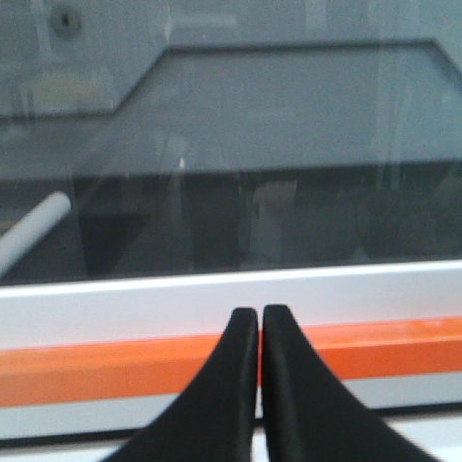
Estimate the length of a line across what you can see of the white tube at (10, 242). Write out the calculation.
Actual span ≈ 3.4 cm
Edge pixels: (3, 234), (22, 255)
Apparent span = √((22 - 3)² + (255 - 234)²) = 28 px
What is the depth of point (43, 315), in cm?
27.9
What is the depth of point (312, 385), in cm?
8.1
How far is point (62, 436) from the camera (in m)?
0.31
